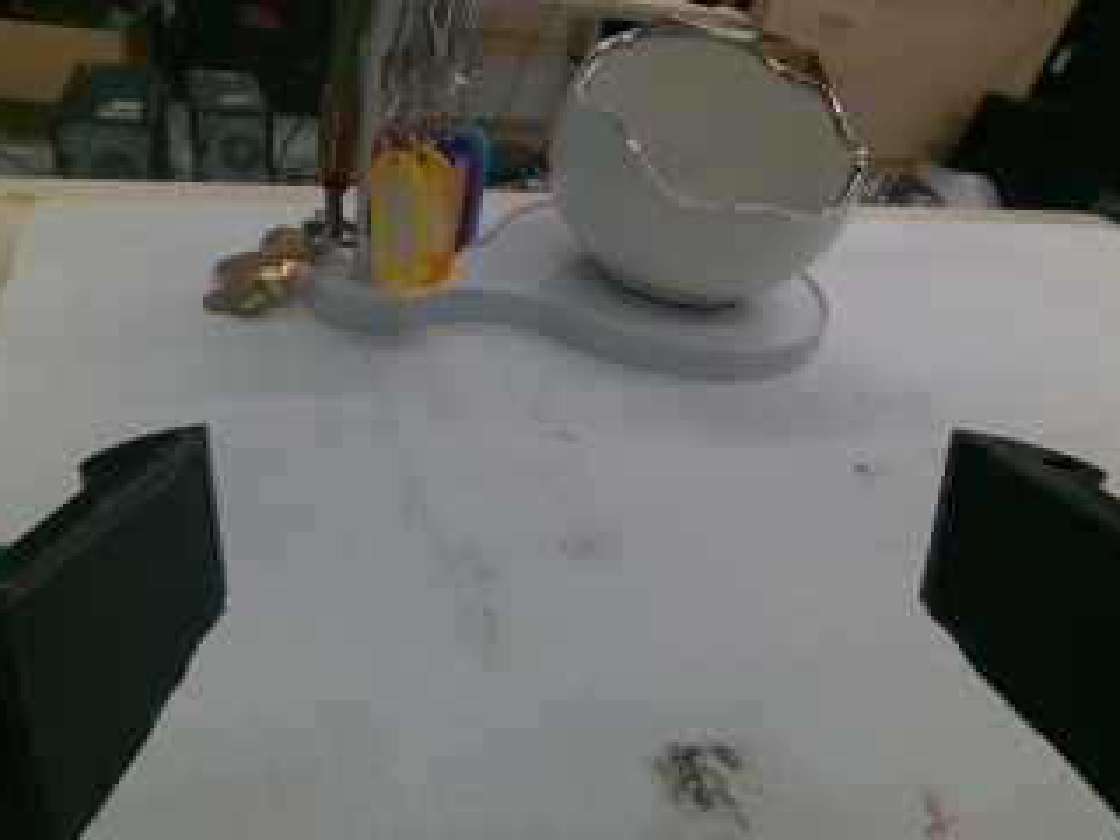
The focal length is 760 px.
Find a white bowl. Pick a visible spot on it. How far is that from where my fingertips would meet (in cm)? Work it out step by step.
Where the fingertips would meet: at (566, 462), depth ≈ 11.2 cm
White bowl: at (705, 148), depth ≈ 38.0 cm
Forward = object depth − fingertip depth = 38.0 − 11.2 = 26.8 cm
Right of the fingertips ≈ 9.6 cm
Down from the fingertips ≈ -14.1 cm
Straight-line distance = √(forward² + right² + down²) = √(26.8² + 9.6² + (-14.1)²) = 31.8 cm
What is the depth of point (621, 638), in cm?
20.1
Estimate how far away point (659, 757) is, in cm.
17.5
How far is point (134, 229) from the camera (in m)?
0.352
